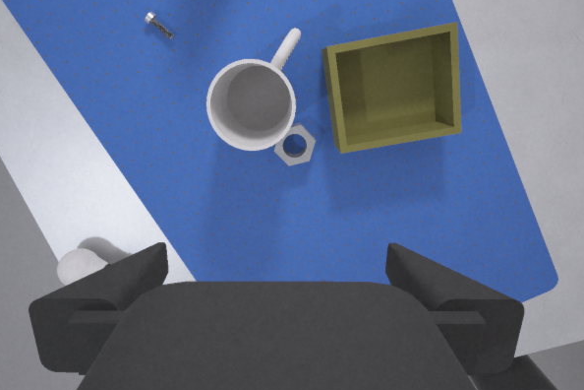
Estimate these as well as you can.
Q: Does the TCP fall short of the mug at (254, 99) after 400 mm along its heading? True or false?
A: false
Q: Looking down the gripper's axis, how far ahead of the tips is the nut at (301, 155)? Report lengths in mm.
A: ~244 mm
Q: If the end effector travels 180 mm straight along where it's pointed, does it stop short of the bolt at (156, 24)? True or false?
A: true
